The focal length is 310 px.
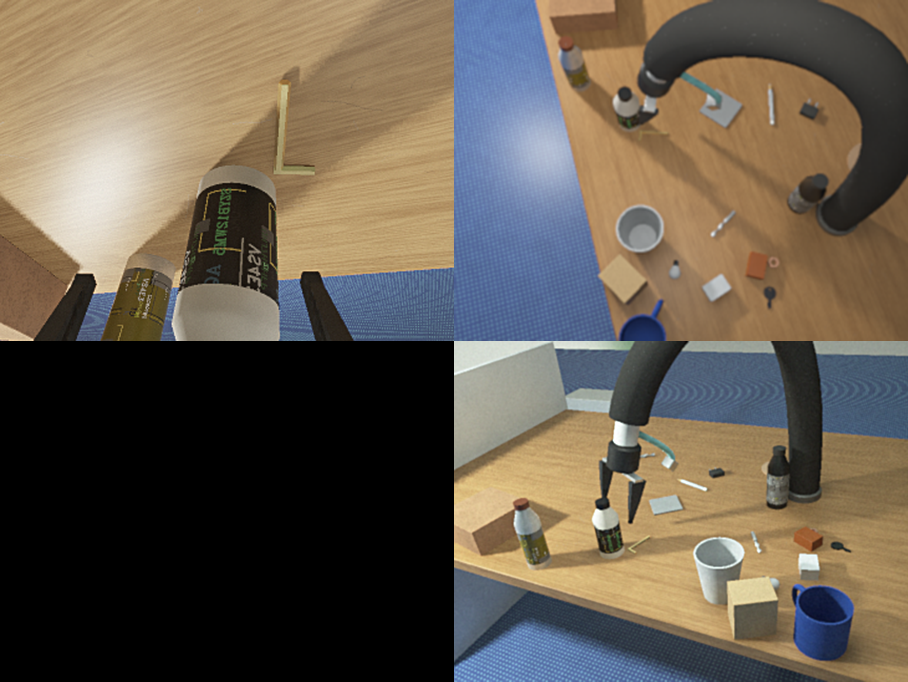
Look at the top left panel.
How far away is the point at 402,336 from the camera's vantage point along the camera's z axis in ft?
7.149

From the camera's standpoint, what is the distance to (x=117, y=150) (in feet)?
0.654

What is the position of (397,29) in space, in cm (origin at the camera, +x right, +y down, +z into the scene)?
(7.1, -6.0, 13.1)

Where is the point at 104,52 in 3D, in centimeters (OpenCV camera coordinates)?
(-6.2, -5.9, 14.9)

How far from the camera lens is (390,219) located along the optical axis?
0.747 feet

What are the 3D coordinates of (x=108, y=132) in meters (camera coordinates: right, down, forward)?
(-0.075, -0.024, 0.189)

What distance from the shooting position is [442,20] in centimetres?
12.8

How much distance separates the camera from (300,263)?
0.287 meters

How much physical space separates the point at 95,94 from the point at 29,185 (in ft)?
0.402

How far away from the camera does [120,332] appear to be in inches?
10.06

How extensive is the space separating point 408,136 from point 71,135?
0.200 m

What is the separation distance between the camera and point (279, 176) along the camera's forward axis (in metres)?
0.204

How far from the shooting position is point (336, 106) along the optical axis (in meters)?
0.162

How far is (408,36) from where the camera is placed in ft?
0.437
